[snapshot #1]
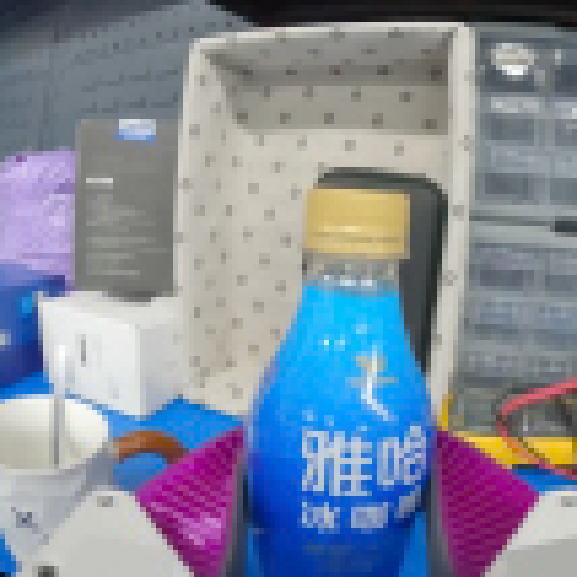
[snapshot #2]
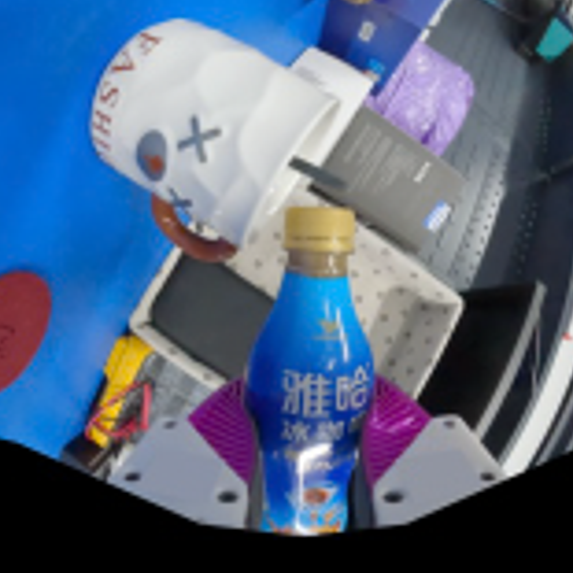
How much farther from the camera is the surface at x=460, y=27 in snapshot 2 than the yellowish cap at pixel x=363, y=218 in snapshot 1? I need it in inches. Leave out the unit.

31.6

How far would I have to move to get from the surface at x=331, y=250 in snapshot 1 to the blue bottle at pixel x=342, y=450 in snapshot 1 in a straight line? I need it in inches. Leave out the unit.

2.3

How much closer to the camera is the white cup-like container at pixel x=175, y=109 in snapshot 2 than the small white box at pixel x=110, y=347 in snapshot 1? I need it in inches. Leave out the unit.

15.9

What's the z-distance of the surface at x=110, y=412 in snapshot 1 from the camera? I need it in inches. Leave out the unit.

21.2

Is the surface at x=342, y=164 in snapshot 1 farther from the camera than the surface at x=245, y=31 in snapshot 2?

Yes

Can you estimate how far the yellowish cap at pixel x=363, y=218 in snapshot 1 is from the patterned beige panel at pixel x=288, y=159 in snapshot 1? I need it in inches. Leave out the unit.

17.7

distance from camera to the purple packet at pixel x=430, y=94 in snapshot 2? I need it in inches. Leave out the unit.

20.1

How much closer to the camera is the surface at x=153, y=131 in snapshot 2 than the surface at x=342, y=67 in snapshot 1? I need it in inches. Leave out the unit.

14.2

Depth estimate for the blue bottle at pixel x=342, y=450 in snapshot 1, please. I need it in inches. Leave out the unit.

4.8

